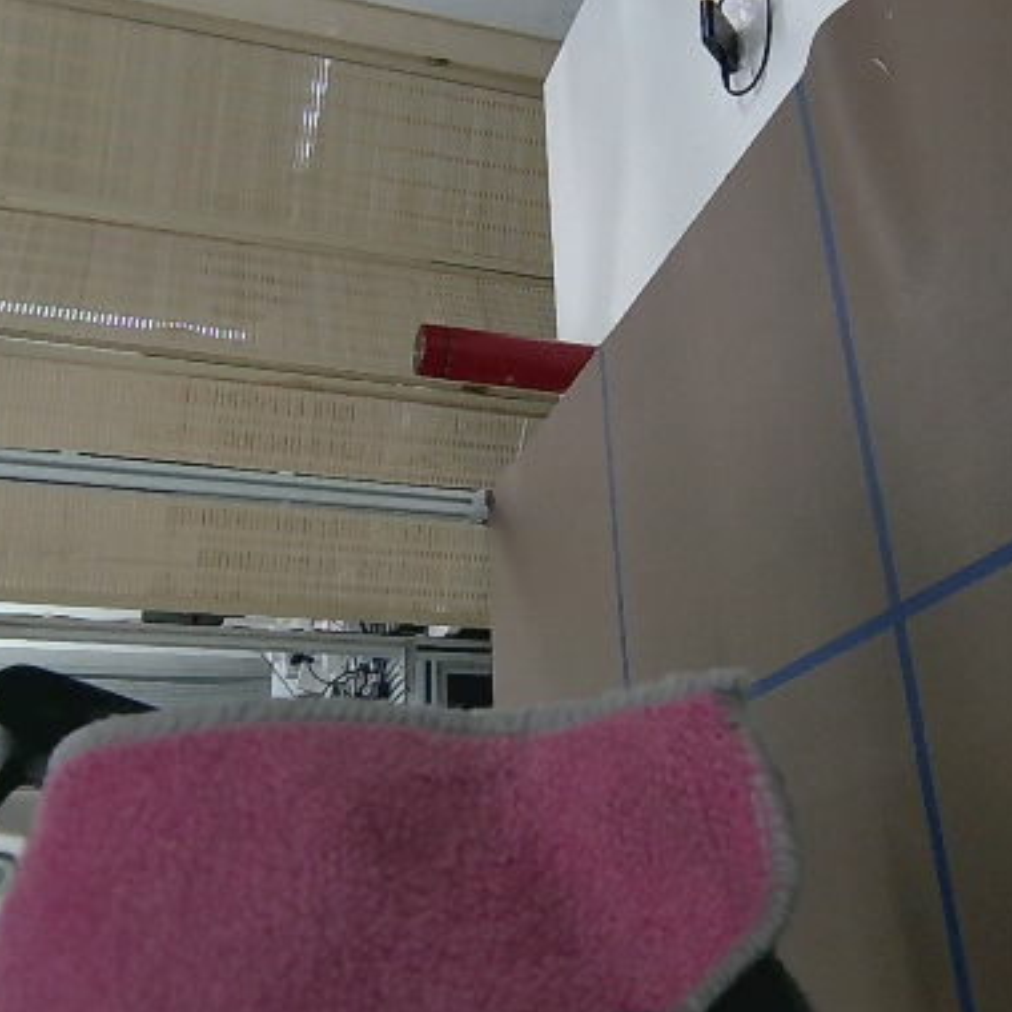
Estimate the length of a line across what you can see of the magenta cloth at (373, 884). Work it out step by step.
Actual size ≈ 12.0 cm
Edge pixels: (6, 905), (793, 862)
Size in pixels = √((793 - 6)² + (905 - 862)²) = 788 px
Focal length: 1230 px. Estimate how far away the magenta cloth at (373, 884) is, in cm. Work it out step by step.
Depth = focal length · actual size / size in pixels = 1230 · 12.0 / 788 = 18.7 cm
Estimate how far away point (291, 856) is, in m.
0.186
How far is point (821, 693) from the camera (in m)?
0.778
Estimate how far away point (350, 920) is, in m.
0.182
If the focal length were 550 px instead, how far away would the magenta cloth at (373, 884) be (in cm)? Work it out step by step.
Depth = focal length · actual size / size in pixels = 550 · 12.0 / 788 = 8.4 cm
